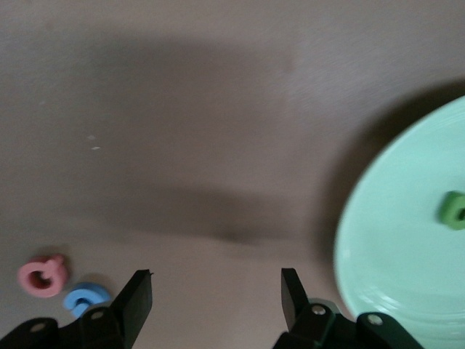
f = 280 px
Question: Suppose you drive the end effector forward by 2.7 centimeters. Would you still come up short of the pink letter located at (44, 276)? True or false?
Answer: True

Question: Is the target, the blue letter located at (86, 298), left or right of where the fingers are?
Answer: left

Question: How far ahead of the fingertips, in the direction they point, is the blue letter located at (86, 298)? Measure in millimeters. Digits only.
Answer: 50

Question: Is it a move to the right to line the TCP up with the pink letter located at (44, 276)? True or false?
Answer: False

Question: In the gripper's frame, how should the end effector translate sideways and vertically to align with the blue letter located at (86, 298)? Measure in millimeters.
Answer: 104 left, 42 down

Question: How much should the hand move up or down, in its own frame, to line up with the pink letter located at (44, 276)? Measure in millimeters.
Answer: 22 down

